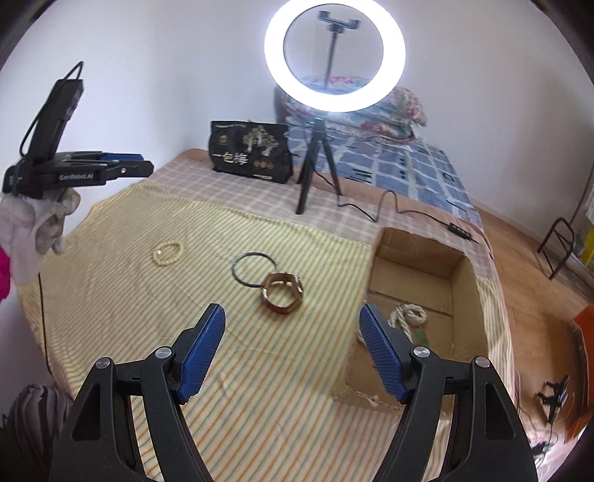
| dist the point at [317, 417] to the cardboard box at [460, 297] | 268 millimetres. |
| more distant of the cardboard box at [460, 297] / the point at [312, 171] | The point at [312, 171]. |
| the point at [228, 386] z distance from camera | 212 millimetres. |
